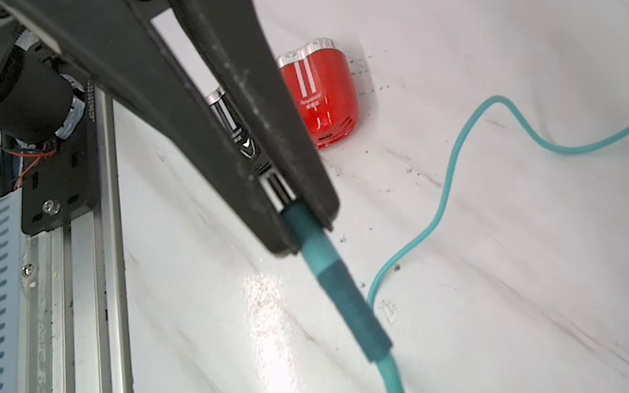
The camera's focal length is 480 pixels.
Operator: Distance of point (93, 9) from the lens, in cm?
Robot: 7.2 cm
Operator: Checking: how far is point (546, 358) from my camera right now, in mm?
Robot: 247 mm
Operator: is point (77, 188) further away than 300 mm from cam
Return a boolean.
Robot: True
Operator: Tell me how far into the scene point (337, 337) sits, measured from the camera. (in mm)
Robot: 295 mm
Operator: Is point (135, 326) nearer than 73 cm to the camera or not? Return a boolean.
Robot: True
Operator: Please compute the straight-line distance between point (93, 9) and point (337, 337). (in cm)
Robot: 25.1 cm
